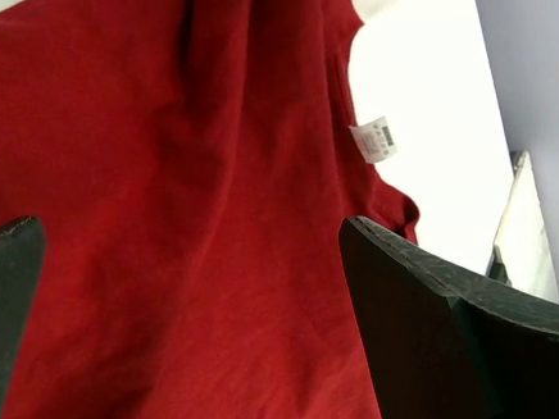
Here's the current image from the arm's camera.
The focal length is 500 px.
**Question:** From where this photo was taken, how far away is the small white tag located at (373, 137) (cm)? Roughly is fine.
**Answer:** 29 centimetres.

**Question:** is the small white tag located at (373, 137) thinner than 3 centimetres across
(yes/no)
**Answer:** Yes.

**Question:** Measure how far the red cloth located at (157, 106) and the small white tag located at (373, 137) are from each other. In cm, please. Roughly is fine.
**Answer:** 15 centimetres.

